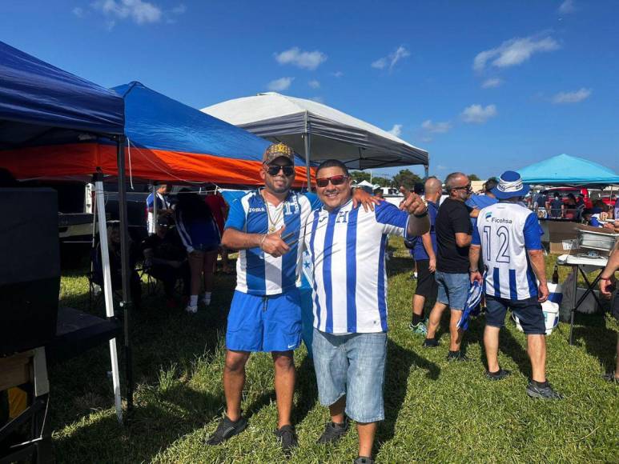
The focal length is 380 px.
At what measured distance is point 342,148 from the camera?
9438mm

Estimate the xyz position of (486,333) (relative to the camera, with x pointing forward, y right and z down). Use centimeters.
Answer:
(344, 162, 93)

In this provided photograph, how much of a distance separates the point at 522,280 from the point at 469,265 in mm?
684

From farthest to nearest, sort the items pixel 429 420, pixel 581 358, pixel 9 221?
pixel 581 358 > pixel 429 420 > pixel 9 221

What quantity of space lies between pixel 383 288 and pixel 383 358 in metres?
0.40

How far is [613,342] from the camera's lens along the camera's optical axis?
171 inches

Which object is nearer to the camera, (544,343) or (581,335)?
(544,343)

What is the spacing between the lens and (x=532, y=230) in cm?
312

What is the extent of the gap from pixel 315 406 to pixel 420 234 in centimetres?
168

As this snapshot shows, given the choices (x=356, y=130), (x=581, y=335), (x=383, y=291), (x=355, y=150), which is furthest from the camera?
(x=355, y=150)

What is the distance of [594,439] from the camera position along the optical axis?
2584mm

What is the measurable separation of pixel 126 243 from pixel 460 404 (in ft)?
9.38

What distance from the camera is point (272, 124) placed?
5.87 metres

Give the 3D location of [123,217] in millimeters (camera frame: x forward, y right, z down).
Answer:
(2762, -1366, -109)

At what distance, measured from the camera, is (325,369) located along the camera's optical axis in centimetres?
227

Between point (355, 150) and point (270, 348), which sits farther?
point (355, 150)

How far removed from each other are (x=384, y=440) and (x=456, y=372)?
131 cm

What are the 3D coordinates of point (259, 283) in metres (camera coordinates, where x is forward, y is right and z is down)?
(2.34, -0.31, 0.32)

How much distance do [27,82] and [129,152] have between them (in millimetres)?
1549

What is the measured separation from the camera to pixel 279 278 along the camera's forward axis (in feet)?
7.76

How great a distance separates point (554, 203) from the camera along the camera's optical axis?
1977 centimetres

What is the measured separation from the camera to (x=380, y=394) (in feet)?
7.02
